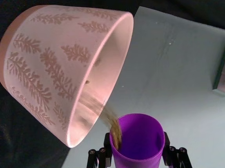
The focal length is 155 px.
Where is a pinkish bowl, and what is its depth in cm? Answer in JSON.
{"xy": [59, 73], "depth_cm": 9.0}
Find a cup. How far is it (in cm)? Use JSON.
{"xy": [137, 142], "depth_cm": 16.6}
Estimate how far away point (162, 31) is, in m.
0.860
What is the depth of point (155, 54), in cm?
83.1
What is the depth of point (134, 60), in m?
0.825
